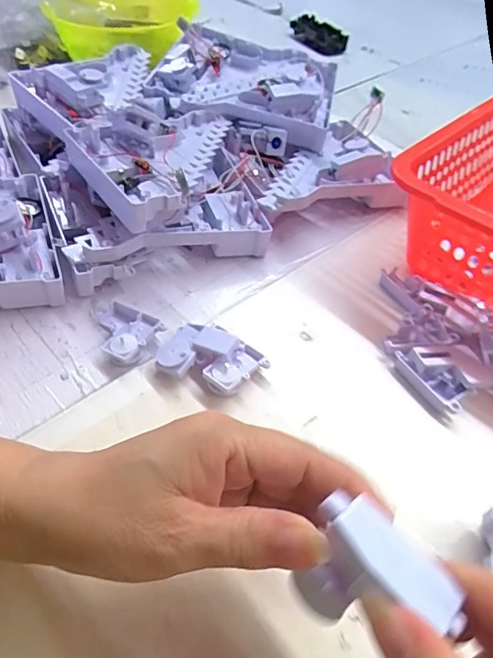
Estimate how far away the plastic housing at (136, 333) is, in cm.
33.3
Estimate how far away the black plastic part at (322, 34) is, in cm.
73.9
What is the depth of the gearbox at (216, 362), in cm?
31.4
